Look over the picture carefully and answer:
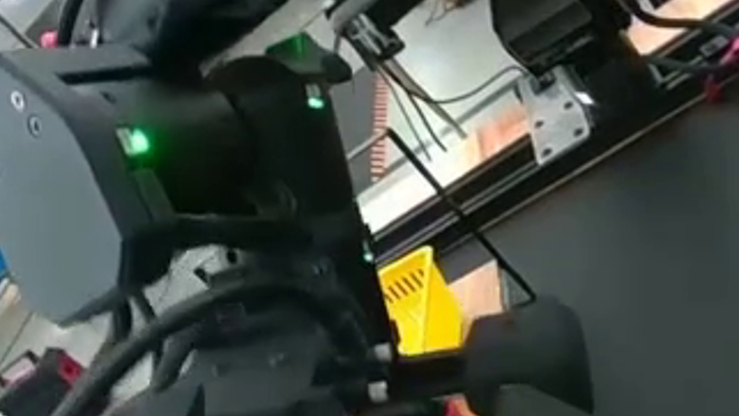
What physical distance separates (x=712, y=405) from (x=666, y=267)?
0.386 feet

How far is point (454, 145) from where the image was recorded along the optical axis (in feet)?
2.77

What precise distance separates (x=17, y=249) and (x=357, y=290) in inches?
4.64

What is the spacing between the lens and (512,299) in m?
0.59

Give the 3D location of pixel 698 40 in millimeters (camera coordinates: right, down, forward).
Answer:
(261, -132, 645)

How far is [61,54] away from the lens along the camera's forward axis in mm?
222

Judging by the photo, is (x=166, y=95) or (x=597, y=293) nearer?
(x=166, y=95)

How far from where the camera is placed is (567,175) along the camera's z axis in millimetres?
668

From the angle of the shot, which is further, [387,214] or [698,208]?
[387,214]

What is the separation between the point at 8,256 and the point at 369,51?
97.1cm

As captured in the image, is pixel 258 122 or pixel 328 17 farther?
pixel 328 17

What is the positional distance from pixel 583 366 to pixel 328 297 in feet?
0.29

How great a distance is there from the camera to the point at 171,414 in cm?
8.8

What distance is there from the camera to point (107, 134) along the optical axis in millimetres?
201

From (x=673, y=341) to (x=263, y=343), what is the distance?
31.3 centimetres

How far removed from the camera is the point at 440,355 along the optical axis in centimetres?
27.2

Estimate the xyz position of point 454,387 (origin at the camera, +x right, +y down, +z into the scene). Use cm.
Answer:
(3.0, 6.4, 26.6)

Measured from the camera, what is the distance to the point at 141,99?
0.23 m

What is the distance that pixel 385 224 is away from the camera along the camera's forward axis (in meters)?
0.82

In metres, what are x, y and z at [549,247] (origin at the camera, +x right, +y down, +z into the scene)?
(0.141, 0.033, 0.612)

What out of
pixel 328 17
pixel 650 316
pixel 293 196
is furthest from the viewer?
pixel 328 17

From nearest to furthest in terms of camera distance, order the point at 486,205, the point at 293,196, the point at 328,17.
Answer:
the point at 293,196
the point at 486,205
the point at 328,17

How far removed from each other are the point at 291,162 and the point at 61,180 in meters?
0.08
